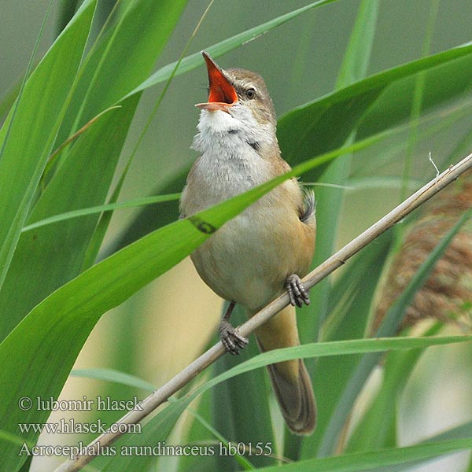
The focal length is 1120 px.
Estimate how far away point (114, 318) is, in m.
0.55
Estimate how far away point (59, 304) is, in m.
0.37
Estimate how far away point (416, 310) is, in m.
0.50
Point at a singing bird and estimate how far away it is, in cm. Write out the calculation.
Pixel: (256, 230)
Edges: (205, 54), (293, 432)
Span in pixels = √((293 − 205)² + (432 − 54)²) = 388 px
True span ≈ 18.0 cm
Distance from the camera = focal length × true span / span in pixels = 1120 × 18.0 / 388 = 52.0 cm
